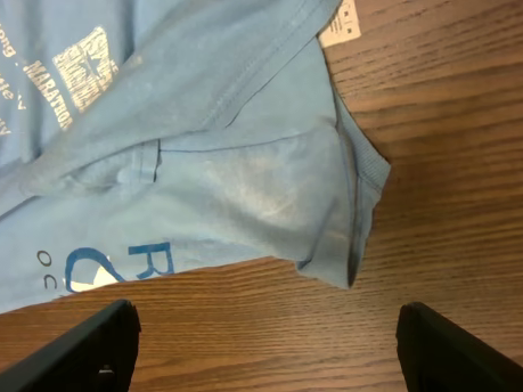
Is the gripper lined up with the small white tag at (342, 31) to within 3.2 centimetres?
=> No.
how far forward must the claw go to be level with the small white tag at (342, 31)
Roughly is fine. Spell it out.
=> Fourteen centimetres.
